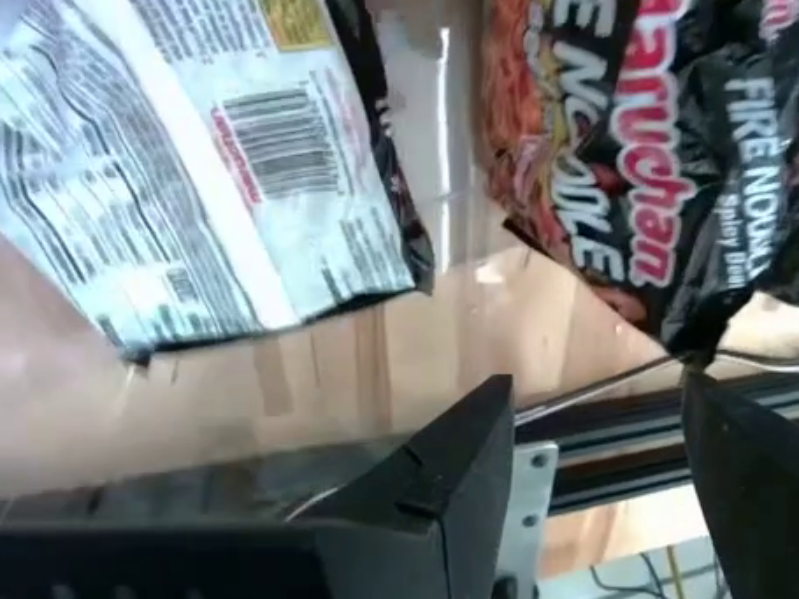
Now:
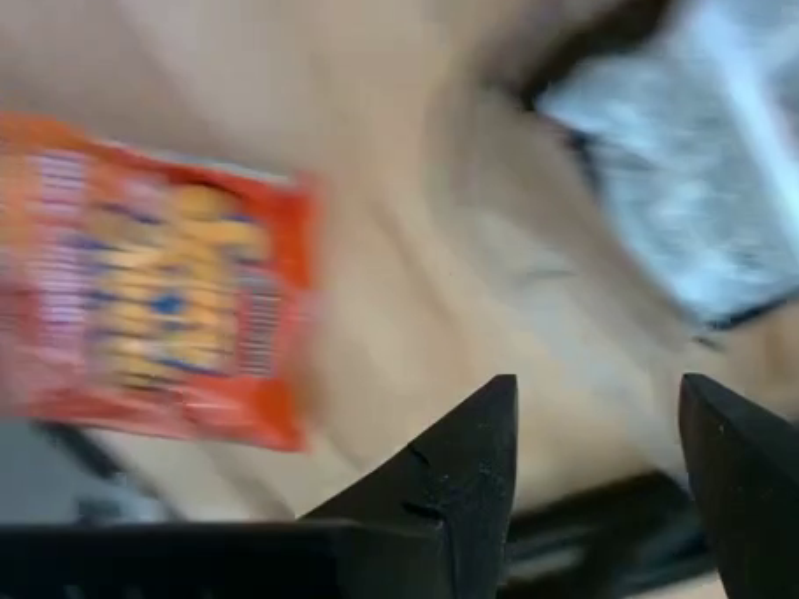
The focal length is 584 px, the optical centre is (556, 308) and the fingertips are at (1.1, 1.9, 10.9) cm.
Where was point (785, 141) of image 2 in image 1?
[238, 176]
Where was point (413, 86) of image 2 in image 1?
out of view
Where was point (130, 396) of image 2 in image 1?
out of view
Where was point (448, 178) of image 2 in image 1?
out of view
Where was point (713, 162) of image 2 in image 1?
[133, 165]
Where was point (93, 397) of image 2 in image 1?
out of view
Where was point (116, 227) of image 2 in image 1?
out of view
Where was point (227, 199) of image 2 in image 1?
out of view
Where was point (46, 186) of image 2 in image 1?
out of view
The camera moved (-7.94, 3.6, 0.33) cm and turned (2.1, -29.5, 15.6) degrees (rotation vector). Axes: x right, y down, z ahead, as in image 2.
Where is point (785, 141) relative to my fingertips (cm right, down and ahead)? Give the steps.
Same point in image 1: (238, 176)
Lens distortion: small
Corrected for the turn = (238, 176) rotated by (-2.1, 29.5, -15.6) degrees = (546, 254)
Disparity in x = 546 - 785 = -239 px
Pixels from centre = 546 - 556 = -10 px
Depth = (focal length * move right - pixels from centre * move ahead) / disparity = (584 * (-7.94) - (-10) * 0.33) / (-239) = (-4636.96 - (-3.3)) / (-239) = -4633.66 / (-239) = 19.4 cm
Right of the camera = (x - centre x) * depth / focal length = (785 - 556) * 19.4 / 584 = 7.6 cm
Down from the camera = (y - centre y) * depth / focal length = (141 - 308) * 19.4 / 584 = -5.5 cm
Offset = (right, down, depth) - fingertips = (7.6, -5.5, 19.4) - (1.1, 1.9, 10.9) = (6.5, -7.4, 8.5) cm
Would the fingertips close on that exact spot? no
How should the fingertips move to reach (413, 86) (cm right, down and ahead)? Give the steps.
Same point in image 1: out of view, so can't triangulate
Depth ~ 20.9 cm
Right of the camera = (x - centre x) * depth / focal length = (413 - 556) * 20.9 / 584 = -5.1 cm
Down from the camera = (y - centre y) * depth / focal length = (86 - 308) * 20.9 / 584 = -7.9 cm
Offset = (right, down, depth) - fingertips = (-5.1, -7.9, 20.9) - (1.1, 1.9, 10.9) = (-6.2, -9.8, 10.0) cm
Would the fingertips close on that exact spot? no
